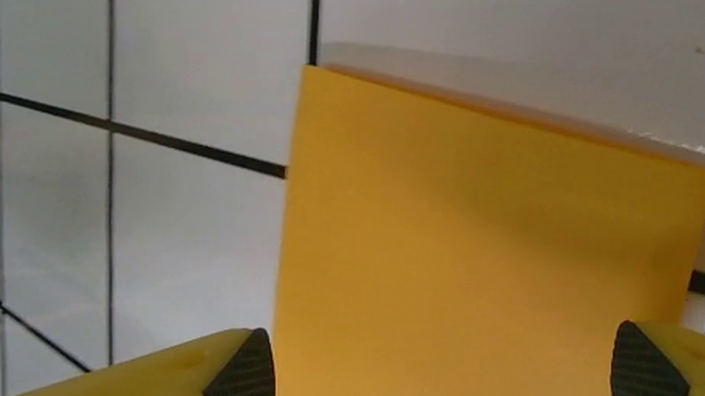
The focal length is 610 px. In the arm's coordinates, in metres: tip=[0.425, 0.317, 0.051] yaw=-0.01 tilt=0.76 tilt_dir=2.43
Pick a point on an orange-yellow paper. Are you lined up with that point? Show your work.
Orange-yellow paper: at (471, 250)
Going straight down, the gripper lands at: (538, 306)
Gap right in the picture ≈ -0.014 m
Gap up in the picture ≈ 0.010 m
Picture right, in the arm's axes = (cos(yaw), sin(yaw)) = (cos(-0.01), sin(-0.01)) = (1.000, -0.010)
Picture up, in the arm's axes = (-sin(yaw), cos(yaw)) = (0.010, 1.000)
Move = gap right · picture right + gap up · picture up = -0.014 · (1.000, -0.010) + 0.010 · (0.010, 1.000) = (-0.014, 0.010) m
New position = tip + move = (0.425, 0.317) + (-0.014, 0.010) = (0.411, 0.327) m
Length of the move = √((-0.014)² + 0.010²) = 0.017 m
Lined up (within 0.02 m)? 0.017 < 0.02, so yes
